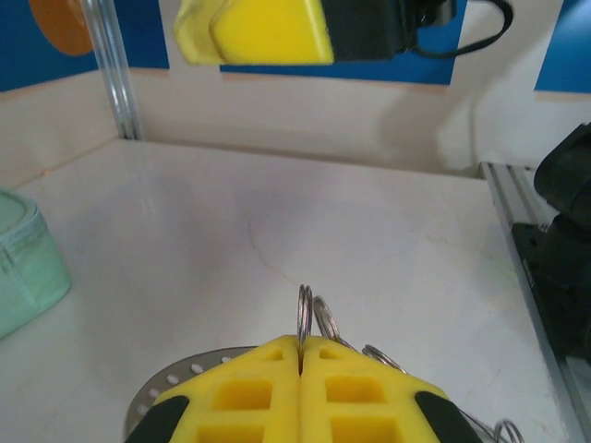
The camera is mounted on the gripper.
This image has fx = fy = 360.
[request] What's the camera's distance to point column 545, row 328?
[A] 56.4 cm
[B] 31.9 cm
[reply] [B]
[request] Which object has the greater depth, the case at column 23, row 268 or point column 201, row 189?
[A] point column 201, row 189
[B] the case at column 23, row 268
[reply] [A]
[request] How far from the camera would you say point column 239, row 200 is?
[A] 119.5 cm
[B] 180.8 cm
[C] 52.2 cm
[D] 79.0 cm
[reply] [C]
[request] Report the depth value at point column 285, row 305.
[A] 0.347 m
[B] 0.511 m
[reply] [A]
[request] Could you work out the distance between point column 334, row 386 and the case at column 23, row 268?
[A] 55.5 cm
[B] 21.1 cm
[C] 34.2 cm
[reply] [C]
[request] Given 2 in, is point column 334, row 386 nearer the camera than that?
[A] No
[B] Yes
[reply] [A]
